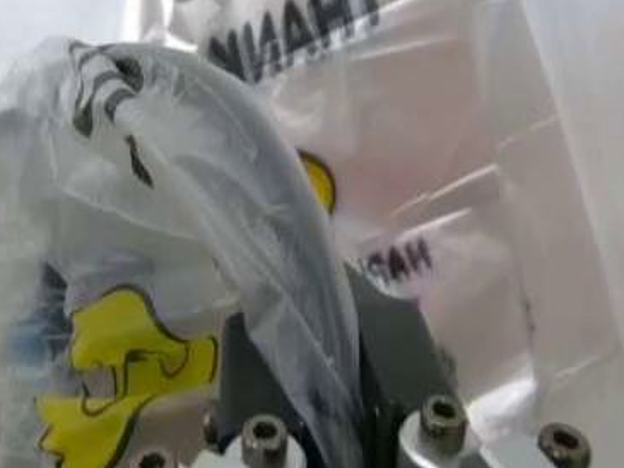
1. Can you tell how much farther the camera is from the surface at [103, 362] than from the surface at [129, 69], in mm?
24 millimetres
2. Who's closer to the camera, the surface at [416, 0] or the surface at [31, 105]?
the surface at [31, 105]
3. what depth is the surface at [500, 23] at
Report lengths in mm.
350 millimetres
4. what's the real distance the surface at [88, 163] to the surface at [31, 105]
Report lengths in mm.
22 millimetres
